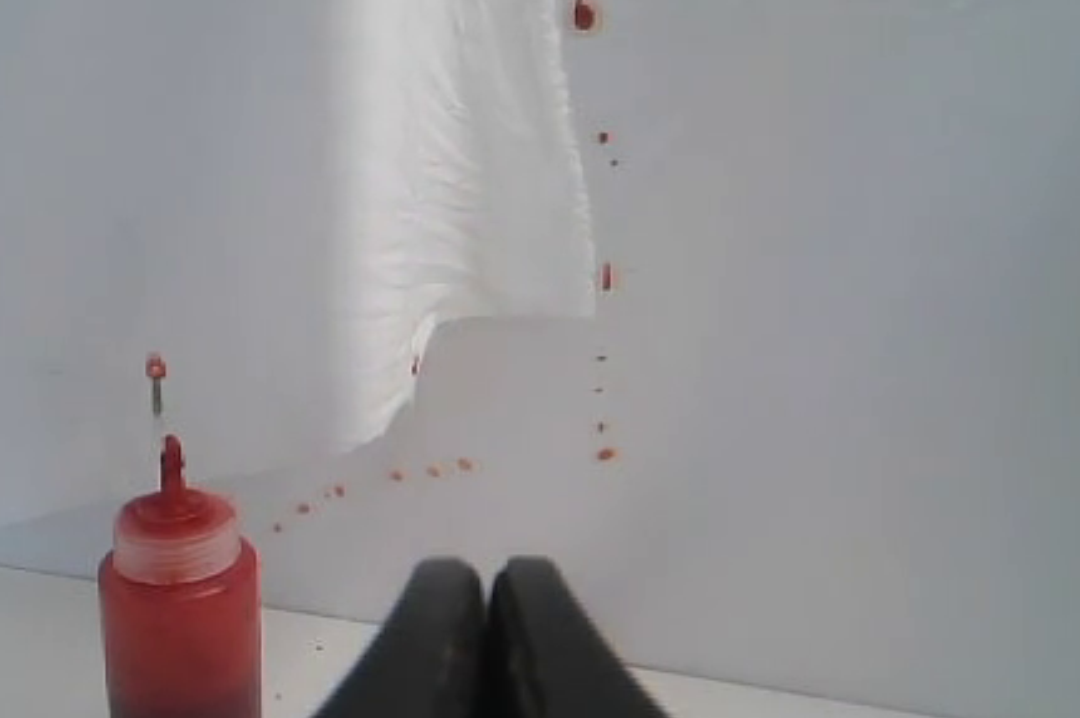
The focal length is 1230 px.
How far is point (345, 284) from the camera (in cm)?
57.5
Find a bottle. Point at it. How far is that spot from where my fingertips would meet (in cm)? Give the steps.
Where the fingertips would meet: at (480, 715), depth ≈ 12.0 cm
Bottle: at (179, 681), depth ≈ 54.7 cm
Ahead = object depth - fingertip depth = 54.7 - 12.0 = 42.7 cm
Right of the fingertips ≈ -12.7 cm
Down from the fingertips ≈ 10.4 cm
Total distance = √(ahead² + right² + down²) = √(42.7² + (-12.7)² + 10.4²) = 45.7 cm
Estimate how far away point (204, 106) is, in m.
0.659
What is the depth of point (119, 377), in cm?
75.2
